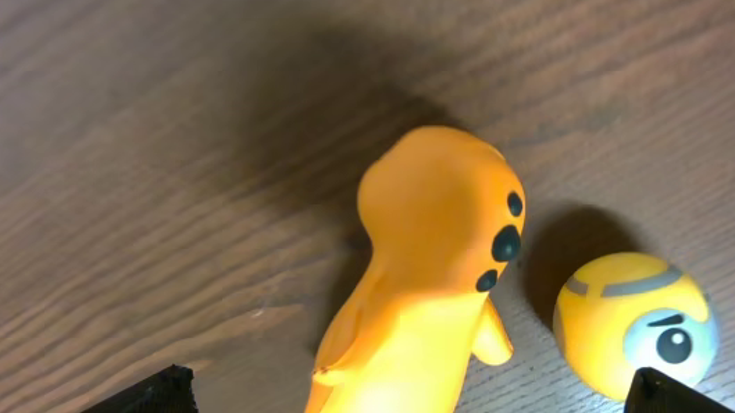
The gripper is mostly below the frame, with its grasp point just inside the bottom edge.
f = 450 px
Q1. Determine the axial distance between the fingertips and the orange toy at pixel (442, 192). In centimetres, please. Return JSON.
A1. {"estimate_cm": 7.9}

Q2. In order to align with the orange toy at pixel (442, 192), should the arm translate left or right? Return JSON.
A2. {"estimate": "right"}

